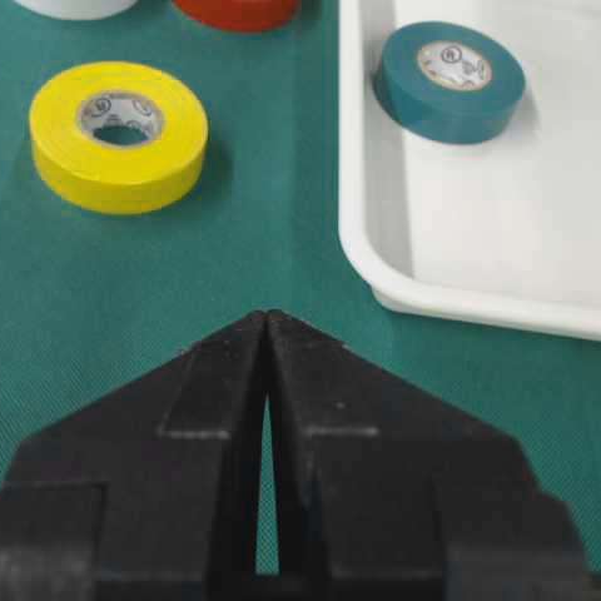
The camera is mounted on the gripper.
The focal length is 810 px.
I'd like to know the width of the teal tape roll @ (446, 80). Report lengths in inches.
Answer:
About 2.6 in, judging by the image.
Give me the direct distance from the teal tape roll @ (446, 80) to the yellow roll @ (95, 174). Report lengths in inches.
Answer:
Around 6.9 in.
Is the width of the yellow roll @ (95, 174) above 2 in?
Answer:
yes
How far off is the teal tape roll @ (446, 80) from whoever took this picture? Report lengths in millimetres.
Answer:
Estimated at 383 mm.
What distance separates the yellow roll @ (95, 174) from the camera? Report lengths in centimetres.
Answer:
Depth: 31.7 cm.
